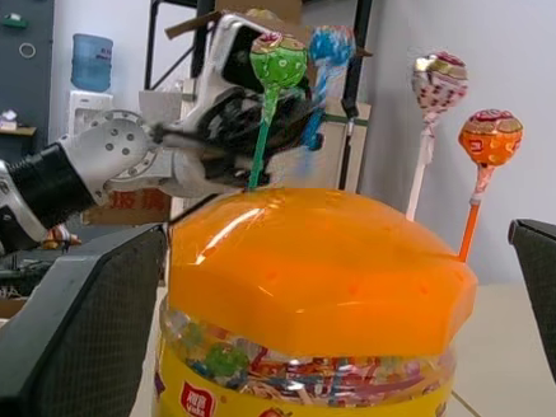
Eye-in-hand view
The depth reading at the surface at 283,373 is 17 cm.
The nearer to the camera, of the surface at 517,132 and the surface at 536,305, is the surface at 536,305.
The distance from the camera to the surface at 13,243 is 35 cm.
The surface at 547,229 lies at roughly 9 cm from the camera.
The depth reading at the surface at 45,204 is 36 cm.
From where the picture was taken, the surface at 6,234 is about 35 cm away.
